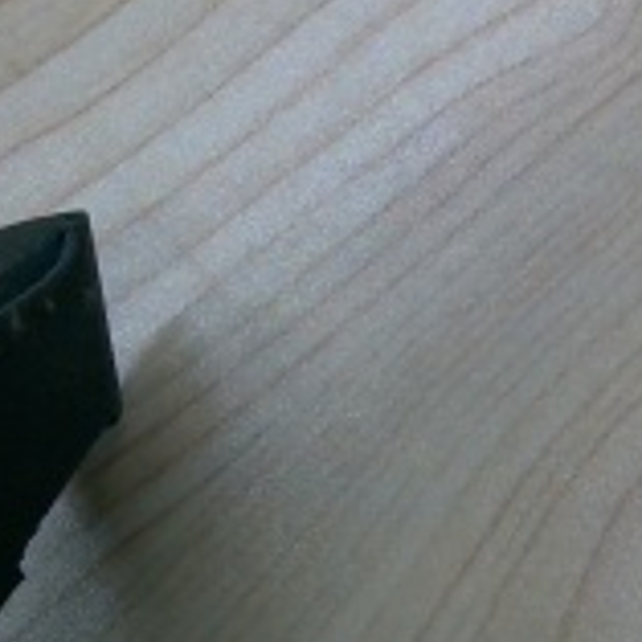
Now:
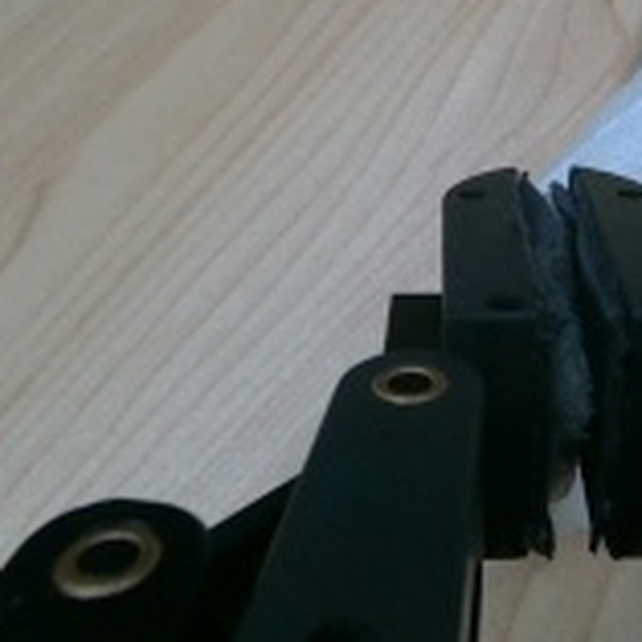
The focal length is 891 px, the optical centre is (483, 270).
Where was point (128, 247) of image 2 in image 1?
out of view
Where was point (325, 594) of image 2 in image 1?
on the gripper
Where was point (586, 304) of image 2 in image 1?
on the gripper
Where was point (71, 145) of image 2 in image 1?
out of view
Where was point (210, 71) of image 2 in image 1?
out of view
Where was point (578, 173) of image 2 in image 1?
on the gripper
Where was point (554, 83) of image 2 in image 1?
out of view
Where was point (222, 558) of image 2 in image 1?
on the gripper
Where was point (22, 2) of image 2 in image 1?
out of view
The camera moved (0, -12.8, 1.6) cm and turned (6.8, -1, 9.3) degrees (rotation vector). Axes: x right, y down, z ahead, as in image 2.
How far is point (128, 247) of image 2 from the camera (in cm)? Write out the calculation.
In image 1: out of view, so can't triangulate
Estimated depth: about 17.1 cm
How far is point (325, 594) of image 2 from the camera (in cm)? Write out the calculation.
In image 1: it moves with the camera, so can't triangulate
Estimated depth: about 5.5 cm
